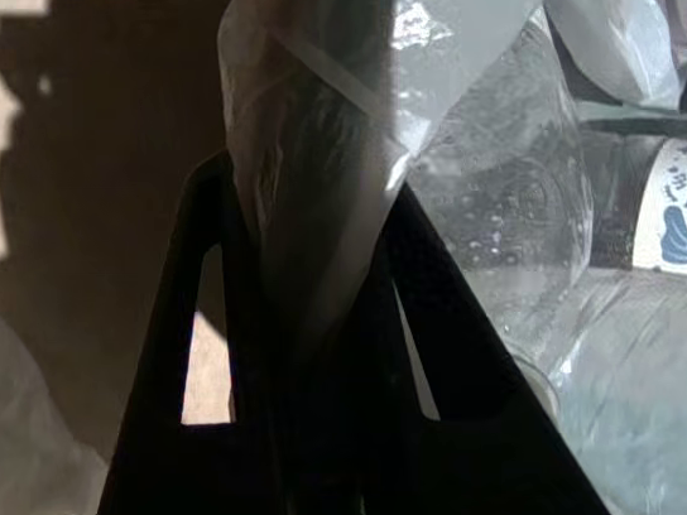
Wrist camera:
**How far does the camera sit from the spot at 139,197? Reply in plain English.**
Roughly 352 millimeters from the viewpoint.

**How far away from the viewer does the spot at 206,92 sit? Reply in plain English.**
The spot at 206,92 sits about 349 millimeters away.

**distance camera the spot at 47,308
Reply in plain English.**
Close to 354 millimeters.

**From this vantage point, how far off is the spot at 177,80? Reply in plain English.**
Estimated at 345 millimeters.

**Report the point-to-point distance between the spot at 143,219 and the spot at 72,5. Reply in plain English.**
It comes to 96 millimeters.

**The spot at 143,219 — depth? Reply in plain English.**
Roughly 354 millimeters from the viewpoint.

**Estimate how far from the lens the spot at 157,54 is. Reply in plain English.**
The spot at 157,54 sits about 341 millimeters away.

